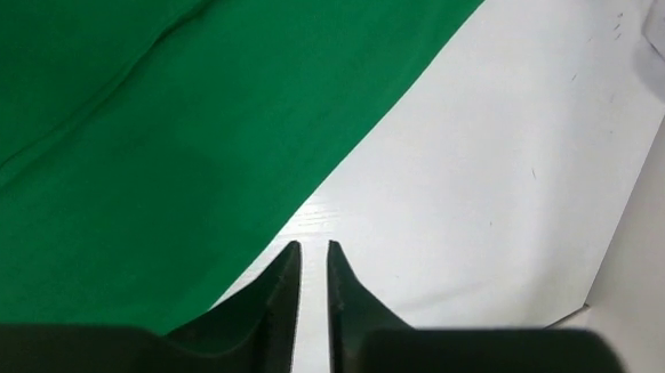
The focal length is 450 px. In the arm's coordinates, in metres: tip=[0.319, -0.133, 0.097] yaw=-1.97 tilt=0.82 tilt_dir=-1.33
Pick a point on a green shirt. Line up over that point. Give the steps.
Green shirt: pixel (194, 91)
Where the gripper would land: (203, 177)
Gap right in the image ≈ -0.001 m
Gap up in the image ≈ 0.040 m
Image right, in the arm's axes = (cos(yaw), sin(yaw)) = (cos(-1.97), sin(-1.97)) = (-0.389, -0.921)
Image up, in the arm's axes = (-sin(yaw), cos(yaw)) = (0.921, -0.389)
Move = gap right · image right + gap up · image up = -0.001 · (-0.389, -0.921) + 0.040 · (0.921, -0.389) = (0.037, -0.015) m
New position = tip + move = (0.319, -0.133) + (0.037, -0.015) = (0.356, -0.148) m
Distance to move = √(0.037² + (-0.015)²) = 0.040 m
Lined up before moving (within 0.02 m)? 0.040 ≥ 0.02, so no
